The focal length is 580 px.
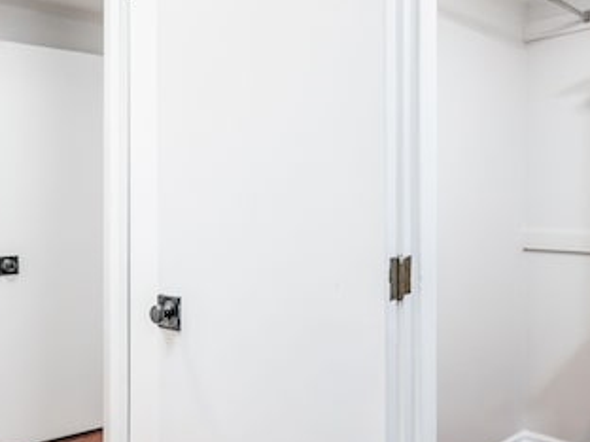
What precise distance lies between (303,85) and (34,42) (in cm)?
267

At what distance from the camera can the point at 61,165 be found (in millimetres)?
3358

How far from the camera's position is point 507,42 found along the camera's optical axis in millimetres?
2934

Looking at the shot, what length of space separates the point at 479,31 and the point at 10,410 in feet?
10.1

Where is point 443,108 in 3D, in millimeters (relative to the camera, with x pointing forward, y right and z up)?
(2534, 661, 499)

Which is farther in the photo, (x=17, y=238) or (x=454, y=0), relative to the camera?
(x=17, y=238)

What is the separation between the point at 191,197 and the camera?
5.09 ft

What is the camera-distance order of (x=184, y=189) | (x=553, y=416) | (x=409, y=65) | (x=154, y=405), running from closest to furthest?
(x=409, y=65)
(x=184, y=189)
(x=154, y=405)
(x=553, y=416)

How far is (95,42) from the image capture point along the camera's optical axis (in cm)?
362

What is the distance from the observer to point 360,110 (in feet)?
3.70

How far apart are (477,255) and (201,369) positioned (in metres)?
1.68

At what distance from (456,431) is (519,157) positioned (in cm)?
143

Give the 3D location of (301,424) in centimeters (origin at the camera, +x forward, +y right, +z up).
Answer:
(127, 2, -44)

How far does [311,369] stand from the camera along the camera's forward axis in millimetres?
1244

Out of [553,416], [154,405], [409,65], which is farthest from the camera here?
[553,416]

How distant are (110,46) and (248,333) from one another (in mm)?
1560

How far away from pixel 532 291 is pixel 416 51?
7.60 ft

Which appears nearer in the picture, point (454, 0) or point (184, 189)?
point (184, 189)

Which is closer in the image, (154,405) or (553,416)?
(154,405)

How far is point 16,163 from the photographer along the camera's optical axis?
3197 millimetres

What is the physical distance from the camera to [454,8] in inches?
102

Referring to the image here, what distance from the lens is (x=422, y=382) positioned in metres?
1.17

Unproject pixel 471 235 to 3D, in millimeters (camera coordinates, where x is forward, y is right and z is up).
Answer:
(2730, 845, -66)
